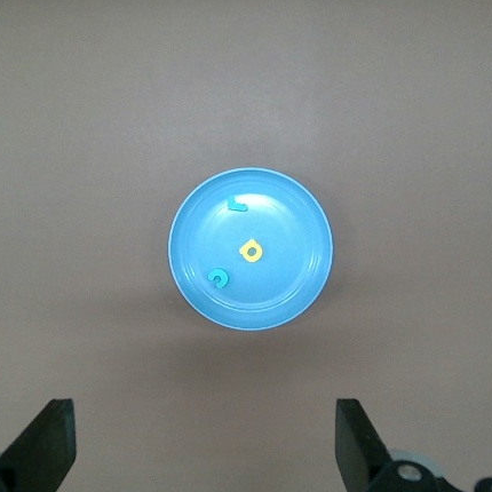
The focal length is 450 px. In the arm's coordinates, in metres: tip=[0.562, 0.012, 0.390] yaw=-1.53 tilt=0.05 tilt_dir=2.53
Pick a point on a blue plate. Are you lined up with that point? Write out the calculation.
Blue plate: at (250, 246)
Where the gripper would land: (236, 250)
Error right in the picture ≈ 0.017 m
Error up in the picture ≈ 0.005 m
Picture right, in the arm's axes = (cos(yaw), sin(yaw)) = (cos(-1.53), sin(-1.53)) = (0.041, -0.999)
Picture up, in the arm's axes = (-sin(yaw), cos(yaw)) = (0.999, 0.041)
Move = error right * picture right + error up * picture up = 0.017 * (0.041, -0.999) + 0.005 * (0.999, 0.041) = (0.006, -0.017) m
New position = tip + move = (0.562, 0.012) + (0.006, -0.017) = (0.568, -0.005) m
Length of the move = sqrt(0.006^2 + (-0.017)^2) = 0.018 m
Lined up (within 0.02 m)? 0.018 < 0.02, so yes
